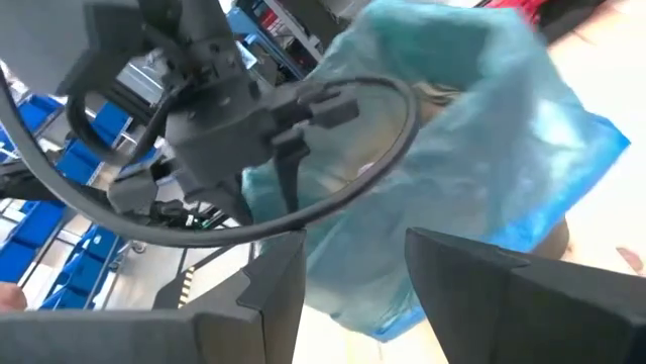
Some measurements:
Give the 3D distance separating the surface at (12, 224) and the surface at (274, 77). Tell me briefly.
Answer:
Roughly 2.91 m.
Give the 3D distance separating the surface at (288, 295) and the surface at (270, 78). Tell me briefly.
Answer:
Roughly 2.86 m.
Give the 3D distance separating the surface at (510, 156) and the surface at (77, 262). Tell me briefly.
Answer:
Roughly 4.13 m.
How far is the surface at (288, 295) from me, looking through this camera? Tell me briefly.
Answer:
Approximately 0.08 m.
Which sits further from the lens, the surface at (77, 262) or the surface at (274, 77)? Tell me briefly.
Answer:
The surface at (77, 262).
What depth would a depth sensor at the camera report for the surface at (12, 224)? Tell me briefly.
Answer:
I'd say 3.12 m.
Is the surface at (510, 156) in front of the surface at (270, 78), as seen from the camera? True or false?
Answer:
true
